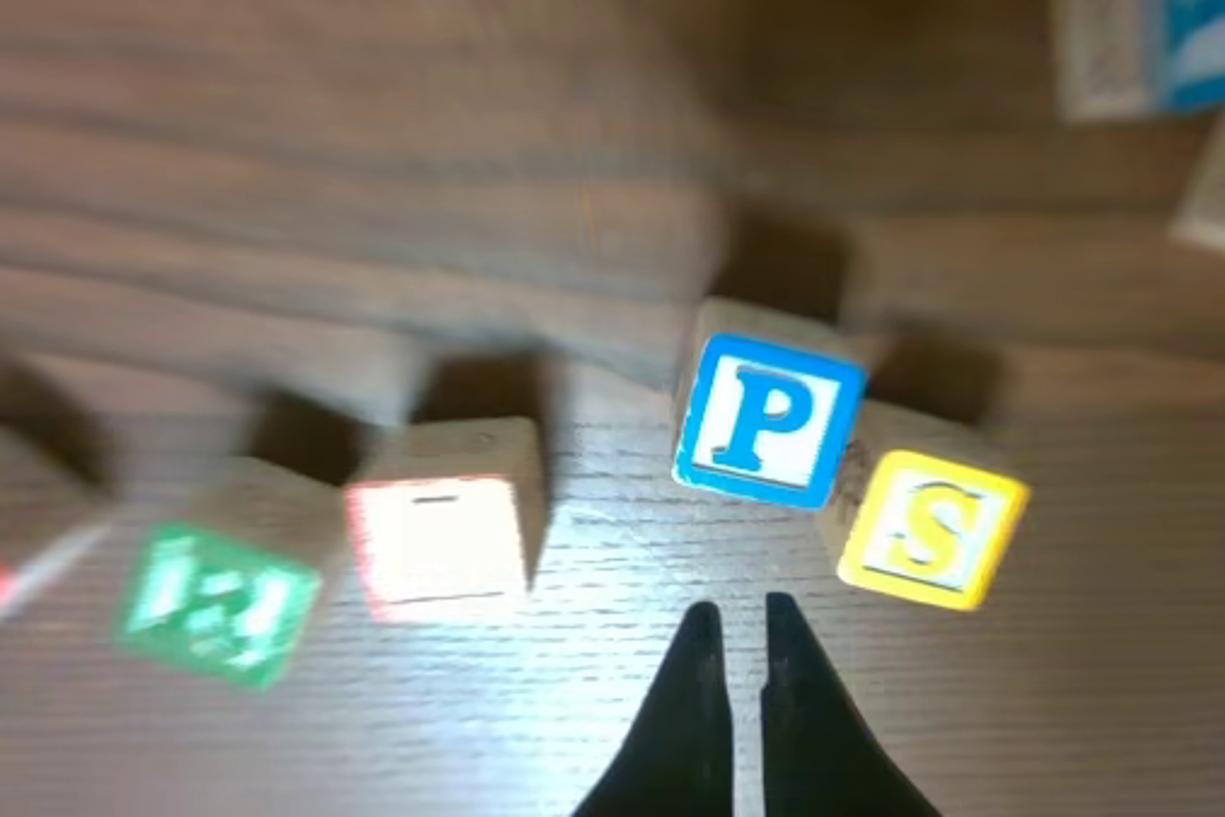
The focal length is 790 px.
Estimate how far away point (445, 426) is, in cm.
16.8
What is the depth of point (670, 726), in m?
0.066
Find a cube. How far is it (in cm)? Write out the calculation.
Pixel: (448, 499)
Edges: (440, 425), (455, 622)
Size in the image = sqrt((455 - 440)^2 + (622 - 425)^2) = 198 px
Actual size ≈ 4.0 cm
Distance = focal length * actual size / size in the image = 790 * 4.0 / 198 = 16.0 cm
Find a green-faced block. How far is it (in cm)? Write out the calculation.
Pixel: (223, 598)
Edges: (133, 578), (300, 634)
Size in the image = sqrt((300 - 133)^2 + (634 - 578)^2) = 176 px
Actual size ≈ 3.2 cm
Distance = focal length * actual size / size in the image = 790 * 3.2 / 176 = 14.4 cm
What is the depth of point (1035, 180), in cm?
16.5
